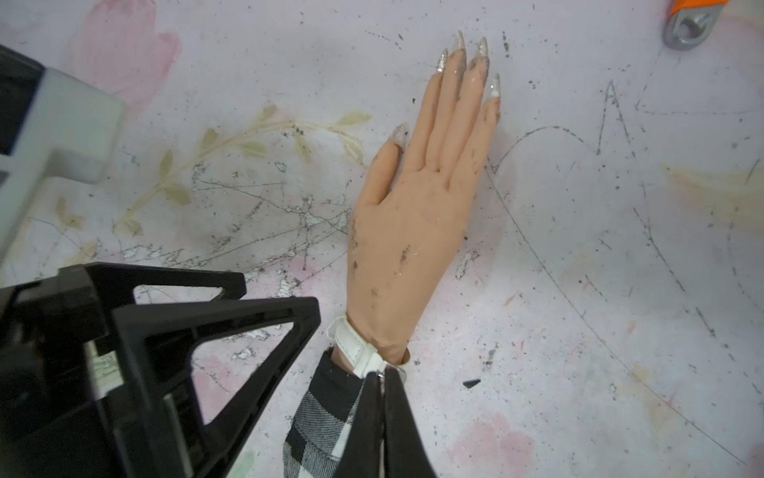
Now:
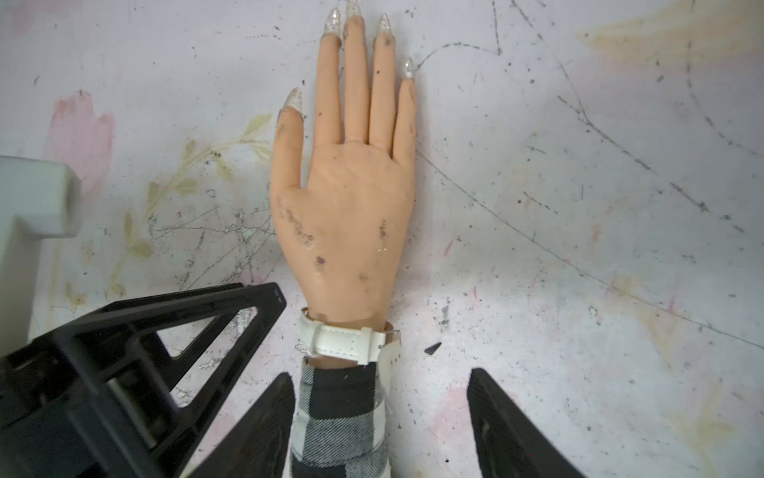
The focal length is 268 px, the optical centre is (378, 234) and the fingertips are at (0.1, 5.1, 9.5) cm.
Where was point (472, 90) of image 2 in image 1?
[567, 174]
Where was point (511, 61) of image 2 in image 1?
[605, 164]
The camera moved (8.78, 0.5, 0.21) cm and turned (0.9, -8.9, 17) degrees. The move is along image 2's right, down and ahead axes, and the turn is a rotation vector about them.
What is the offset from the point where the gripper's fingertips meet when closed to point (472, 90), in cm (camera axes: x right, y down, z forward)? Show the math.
Same point in image 1: (567, 174)
Lens distortion: small
Corrected for the turn = (567, 174) rotated by (-0.9, 8.9, -17) degrees = (605, 105)
Disparity in x = 605 - 472 = 133 px
Pixels from centre = 605 - 378 = 227 px
Depth = (focal length * move right - pixels from centre * move ahead) / disparity = (268 * 8.78 - 227 * 0.21) / 133 = (2353.04 - 47.67) / 133 = 2305.37 / 133 = 17.3 cm
Right of the camera: about 6.1 cm
Down from the camera: about -8.7 cm
From the fingertips = (right, down, depth) - fingertips = (6.1, -8.7, 17.3) - (0.1, 5.1, 9.5) = (6.0, -13.8, 7.8) cm
Is that point where the fingertips would close? no
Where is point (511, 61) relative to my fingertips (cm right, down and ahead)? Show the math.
Same point in image 1: (605, 164)
Lens distortion: small
Corrected for the turn = (605, 164) rotated by (-0.9, 8.9, -17) degrees = (649, 79)
Disparity in x = 649 - 511 = 138 px
Pixels from centre = 649 - 378 = 271 px
Depth = (focal length * move right - pixels from centre * move ahead) / disparity = (268 * 8.78 - 271 * 0.21) / 138 = (2353.04 - 56.91) / 138 = 2296.13 / 138 = 16.6 cm
Right of the camera: about 8.3 cm
Down from the camera: about -10.0 cm
From the fingertips = (right, down, depth) - fingertips = (8.3, -10.0, 16.6) - (0.1, 5.1, 9.5) = (8.2, -15.1, 7.1) cm
Is that point where the fingertips would close? no
